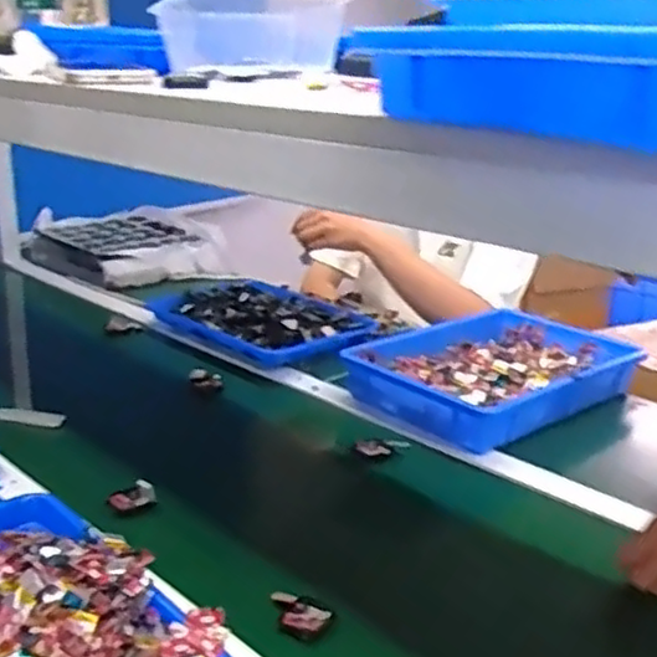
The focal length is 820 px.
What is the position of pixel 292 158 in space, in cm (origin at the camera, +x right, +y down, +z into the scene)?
(-3.8, -17.8, 87.1)

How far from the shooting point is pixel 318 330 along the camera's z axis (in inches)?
47.48

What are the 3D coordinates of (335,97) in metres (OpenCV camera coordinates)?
(0.005, -0.174, 0.630)

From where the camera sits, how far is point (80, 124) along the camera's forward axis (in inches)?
29.35

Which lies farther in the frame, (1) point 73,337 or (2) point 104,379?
(1) point 73,337

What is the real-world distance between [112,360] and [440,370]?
21.11 inches

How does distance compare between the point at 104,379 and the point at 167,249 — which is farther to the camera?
the point at 167,249

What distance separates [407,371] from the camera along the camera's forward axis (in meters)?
1.09

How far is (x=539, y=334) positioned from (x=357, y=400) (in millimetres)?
320

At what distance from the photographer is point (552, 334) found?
122.7cm

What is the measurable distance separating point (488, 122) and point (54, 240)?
134.2 cm

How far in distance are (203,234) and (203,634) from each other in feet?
3.66

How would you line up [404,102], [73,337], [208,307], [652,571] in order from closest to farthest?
[404,102] → [652,571] → [208,307] → [73,337]

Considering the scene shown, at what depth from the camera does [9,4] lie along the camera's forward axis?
870 millimetres

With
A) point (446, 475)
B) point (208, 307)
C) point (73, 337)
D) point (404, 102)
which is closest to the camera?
point (404, 102)

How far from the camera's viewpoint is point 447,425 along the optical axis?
944 mm

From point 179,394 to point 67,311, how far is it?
0.35m

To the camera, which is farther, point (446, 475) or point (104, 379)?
point (104, 379)

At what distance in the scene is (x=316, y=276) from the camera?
153.3 centimetres

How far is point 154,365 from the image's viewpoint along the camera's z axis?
1305 mm

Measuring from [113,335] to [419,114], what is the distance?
3.208ft

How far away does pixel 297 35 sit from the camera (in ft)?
2.56

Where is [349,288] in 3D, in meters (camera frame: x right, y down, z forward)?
(0.038, -0.074, 1.557)
